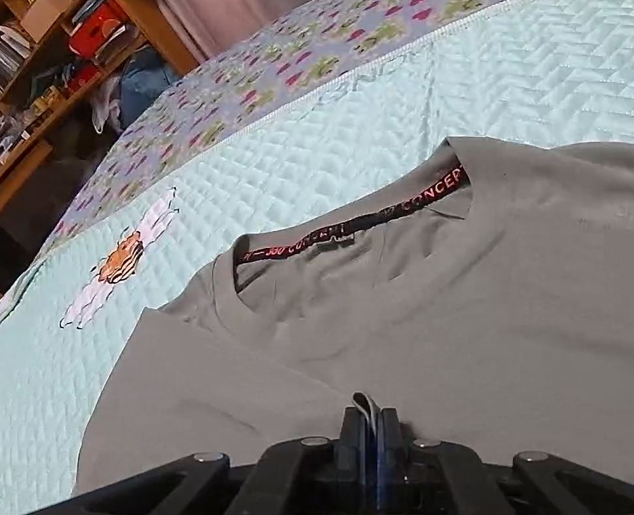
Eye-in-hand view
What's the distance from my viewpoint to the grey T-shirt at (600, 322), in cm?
approx. 13.1 cm
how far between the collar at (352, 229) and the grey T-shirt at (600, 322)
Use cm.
approx. 14.1 cm
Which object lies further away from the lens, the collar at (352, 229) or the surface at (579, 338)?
the collar at (352, 229)
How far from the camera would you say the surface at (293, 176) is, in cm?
approx. 35.8 cm
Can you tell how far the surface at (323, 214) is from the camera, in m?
approx. 0.291 m
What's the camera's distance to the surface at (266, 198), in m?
approx. 0.355 m
